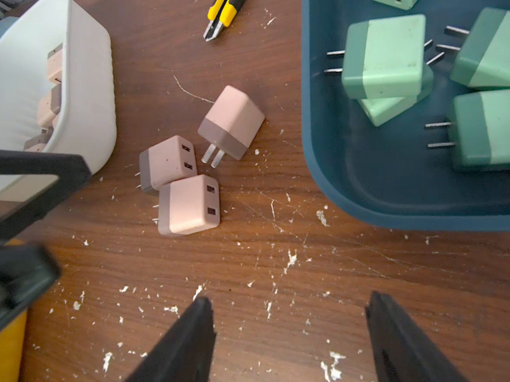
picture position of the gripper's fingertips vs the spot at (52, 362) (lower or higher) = Higher.
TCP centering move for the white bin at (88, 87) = Left 224 millimetres; up 23 millimetres.
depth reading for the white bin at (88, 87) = 302 millimetres.
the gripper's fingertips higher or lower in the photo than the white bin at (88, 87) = Lower.
